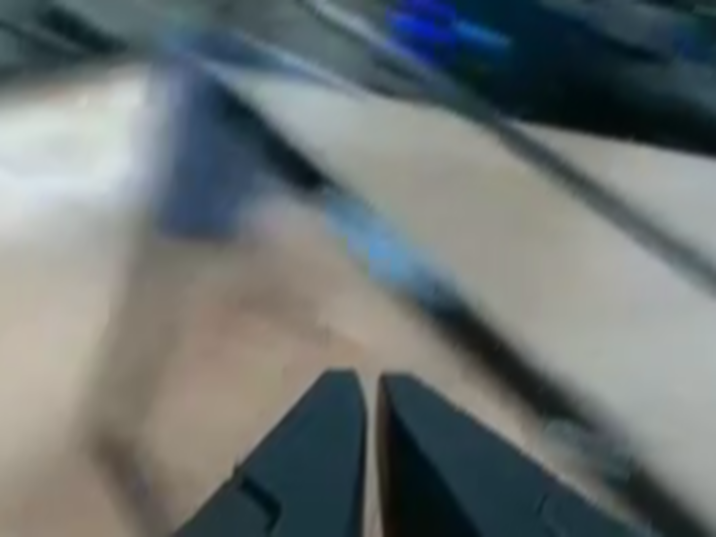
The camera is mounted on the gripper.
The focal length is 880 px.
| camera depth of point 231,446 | 299 millimeters |
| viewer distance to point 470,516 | 69 millimeters |
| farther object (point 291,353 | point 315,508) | Point 291,353 |
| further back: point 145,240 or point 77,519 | Point 145,240 |
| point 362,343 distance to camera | 375 millimeters |
